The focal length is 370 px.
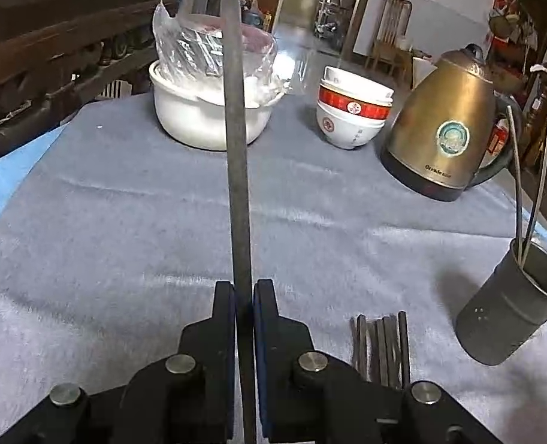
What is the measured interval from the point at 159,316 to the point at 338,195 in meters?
0.278

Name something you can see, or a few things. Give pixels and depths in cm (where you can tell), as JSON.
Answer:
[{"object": "dark chopstick", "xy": [236, 144]}, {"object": "brass kettle", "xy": [447, 120], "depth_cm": 46.3}, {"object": "plastic bag", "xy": [193, 53], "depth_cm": 37.7}]

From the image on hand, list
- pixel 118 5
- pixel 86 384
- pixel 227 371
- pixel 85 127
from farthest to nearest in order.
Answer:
pixel 118 5, pixel 85 127, pixel 86 384, pixel 227 371

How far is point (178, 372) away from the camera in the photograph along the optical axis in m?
0.069

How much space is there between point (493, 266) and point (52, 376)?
494 mm

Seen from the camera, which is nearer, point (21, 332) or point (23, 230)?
point (21, 332)

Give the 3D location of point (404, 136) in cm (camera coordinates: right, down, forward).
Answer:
(19.7, -12.3, 51.4)

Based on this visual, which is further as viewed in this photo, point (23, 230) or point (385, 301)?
point (385, 301)

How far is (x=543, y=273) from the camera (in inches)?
11.33

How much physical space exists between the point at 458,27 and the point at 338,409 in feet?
16.784

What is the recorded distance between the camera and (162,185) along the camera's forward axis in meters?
0.380

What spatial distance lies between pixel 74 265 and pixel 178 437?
0.249 m

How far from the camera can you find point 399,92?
3.590m

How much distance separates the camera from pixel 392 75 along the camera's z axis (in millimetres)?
4068

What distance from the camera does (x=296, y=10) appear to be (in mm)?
4262

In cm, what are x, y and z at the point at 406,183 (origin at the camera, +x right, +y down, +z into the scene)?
(20.1, -5.6, 52.9)

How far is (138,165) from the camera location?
39.6cm

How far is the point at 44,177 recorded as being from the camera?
33.0 centimetres
